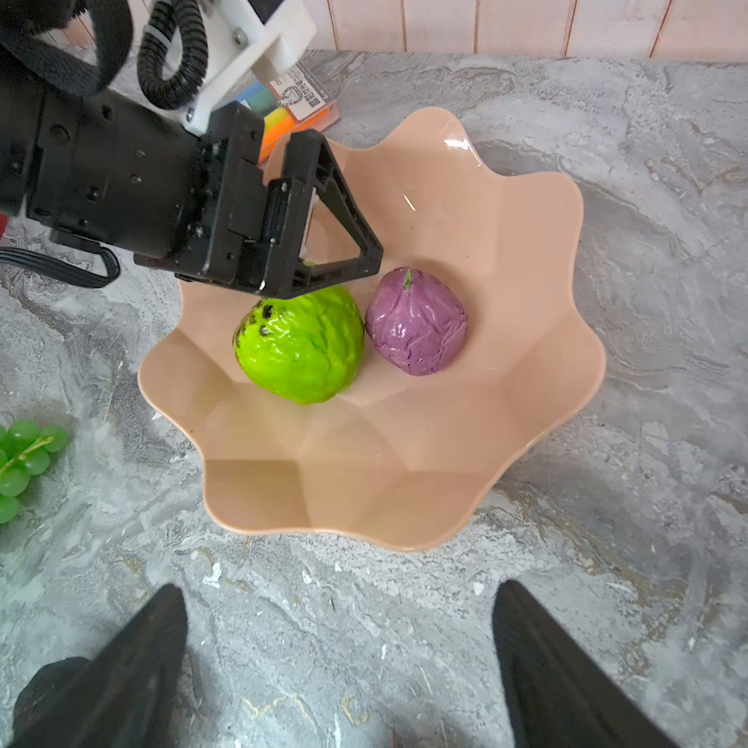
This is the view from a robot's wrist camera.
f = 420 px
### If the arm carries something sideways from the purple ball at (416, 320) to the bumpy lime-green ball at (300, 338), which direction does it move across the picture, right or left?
left

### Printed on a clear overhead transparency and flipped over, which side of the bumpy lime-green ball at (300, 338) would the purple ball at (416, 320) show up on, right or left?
left

